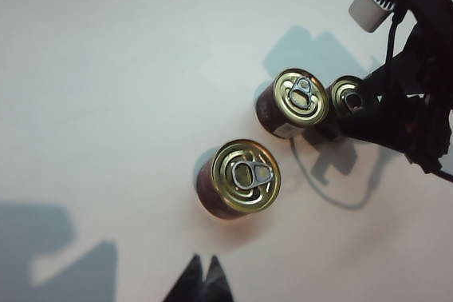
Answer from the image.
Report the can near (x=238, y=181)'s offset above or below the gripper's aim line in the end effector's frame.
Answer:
Down: 7.8 cm
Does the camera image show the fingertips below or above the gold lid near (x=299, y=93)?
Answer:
Below
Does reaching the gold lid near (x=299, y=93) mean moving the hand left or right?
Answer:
Right
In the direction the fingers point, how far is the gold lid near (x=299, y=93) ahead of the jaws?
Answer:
21.6 cm
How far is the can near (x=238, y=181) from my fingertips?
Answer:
15.7 cm
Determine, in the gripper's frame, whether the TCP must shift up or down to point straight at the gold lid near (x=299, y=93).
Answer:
Down
